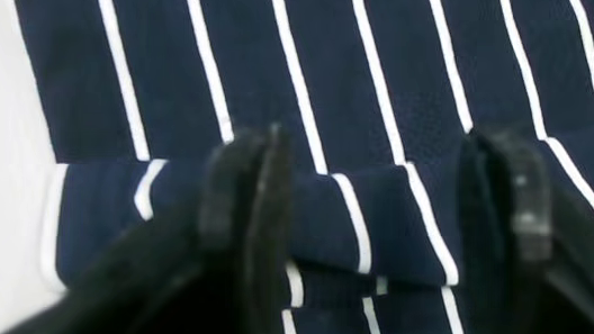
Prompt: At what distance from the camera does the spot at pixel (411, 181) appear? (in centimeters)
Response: 20.1

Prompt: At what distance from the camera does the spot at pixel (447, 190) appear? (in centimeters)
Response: 20.0

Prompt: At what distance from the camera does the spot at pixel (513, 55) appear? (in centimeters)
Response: 21.9

